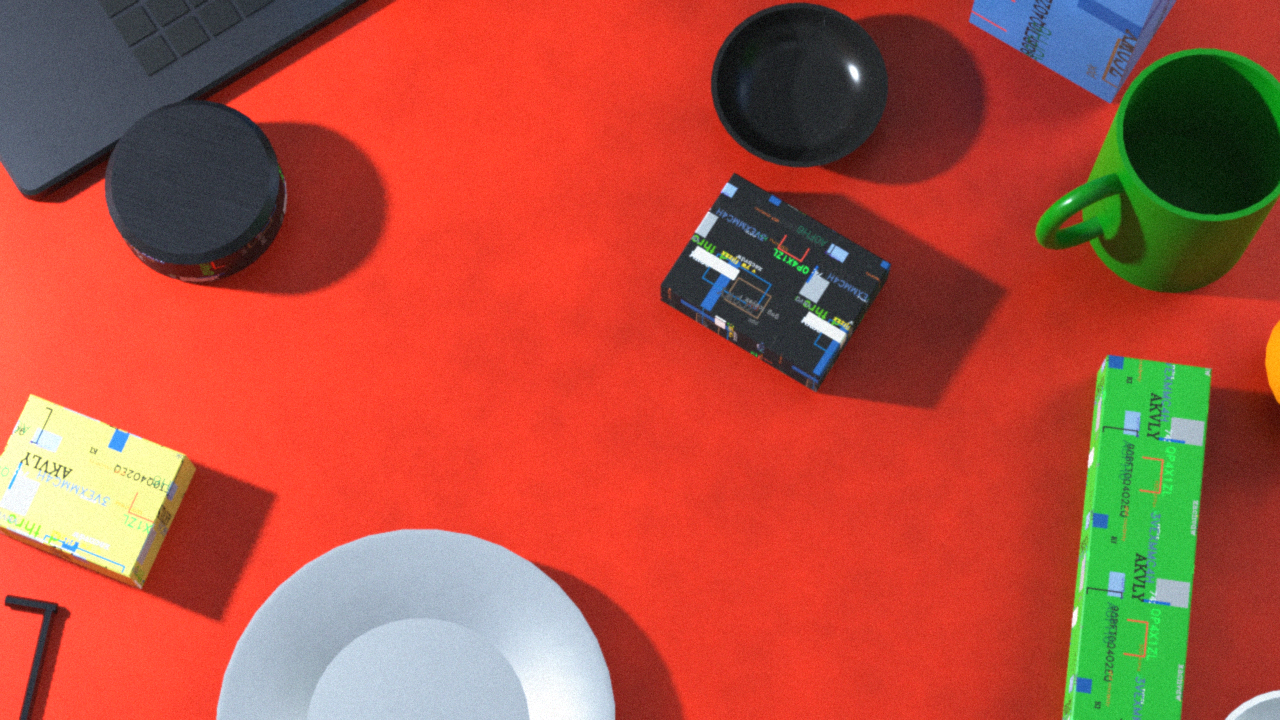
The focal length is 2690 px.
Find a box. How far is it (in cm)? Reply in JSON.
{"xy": [89, 490], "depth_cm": 126.3}
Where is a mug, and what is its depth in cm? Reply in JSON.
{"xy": [1187, 160], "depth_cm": 132.9}
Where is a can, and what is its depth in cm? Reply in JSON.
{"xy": [196, 190], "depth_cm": 129.8}
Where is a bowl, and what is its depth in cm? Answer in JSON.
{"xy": [799, 85], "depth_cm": 134.2}
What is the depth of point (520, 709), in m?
1.257
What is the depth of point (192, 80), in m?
1.339
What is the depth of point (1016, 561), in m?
1.277
